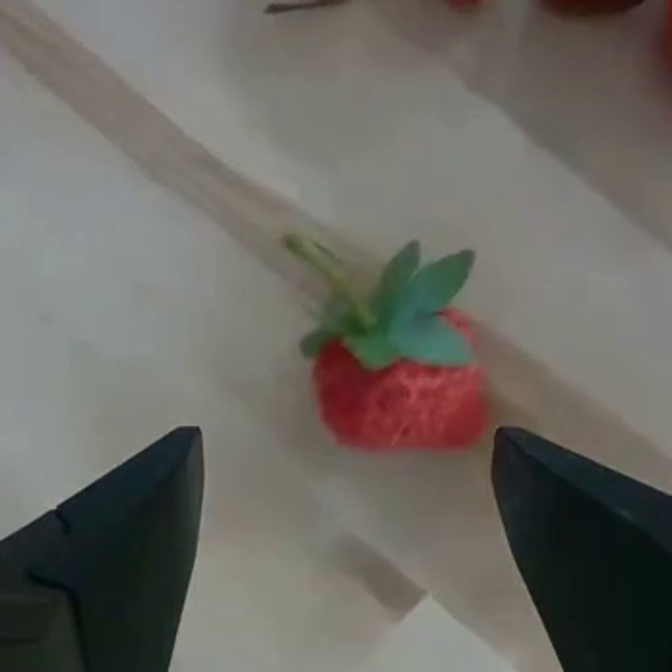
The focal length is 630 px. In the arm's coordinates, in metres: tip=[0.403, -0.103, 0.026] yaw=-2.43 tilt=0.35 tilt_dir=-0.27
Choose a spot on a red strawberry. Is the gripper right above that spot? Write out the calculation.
Red strawberry: at (399, 394)
Where the gripper would land: (367, 446)
Offset right in the image: about 0.006 m
Offset up in the image: about 0.010 m
Image right, in the arm's axes = (cos(yaw), sin(yaw)) = (cos(-2.43), sin(-2.43)) = (-0.757, -0.653)
Image up, in the arm's axes = (-sin(yaw), cos(yaw)) = (0.653, -0.757)
Move = offset right * image right + offset up * image up = 0.006 * (-0.757, -0.653) + 0.010 * (0.653, -0.757) = (0.002, -0.011) m
New position = tip + move = (0.403, -0.103) + (0.002, -0.011) = (0.405, -0.114) m
Length of the move = sqrt(0.002^2 + (-0.011)^2) = 0.011 m
Lined up (within 0.02 m)? 0.011 < 0.02, so yes
